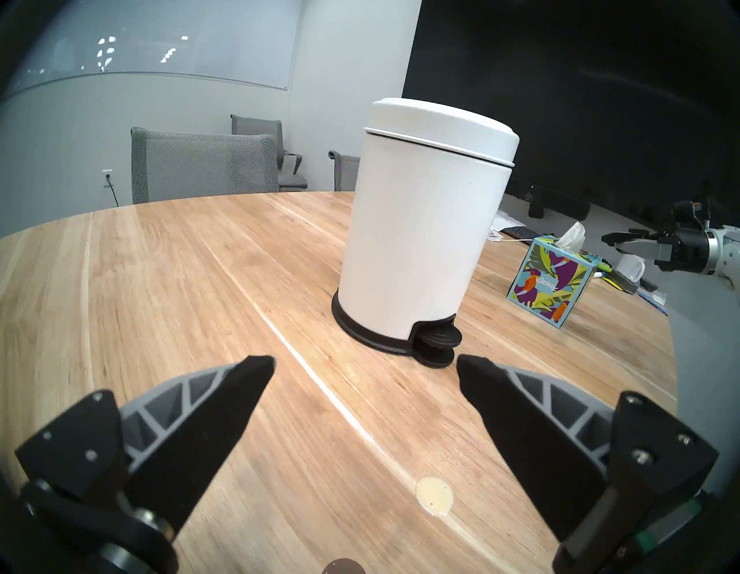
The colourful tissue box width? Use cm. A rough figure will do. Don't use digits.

Eleven centimetres.

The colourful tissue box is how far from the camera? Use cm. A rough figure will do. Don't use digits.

Forty-eight centimetres.

